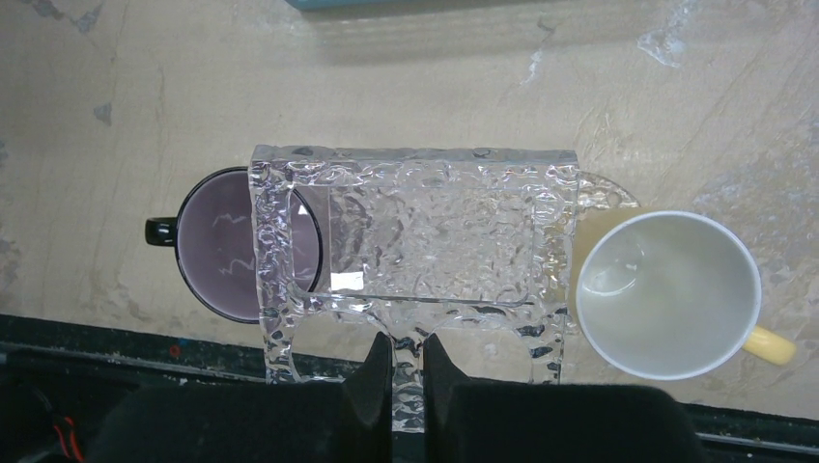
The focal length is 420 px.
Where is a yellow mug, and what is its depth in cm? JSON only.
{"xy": [666, 282], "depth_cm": 25.7}
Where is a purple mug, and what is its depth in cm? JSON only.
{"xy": [209, 231], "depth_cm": 25.9}
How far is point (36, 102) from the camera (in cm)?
33.8
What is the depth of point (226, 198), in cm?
25.5
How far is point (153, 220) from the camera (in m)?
0.25
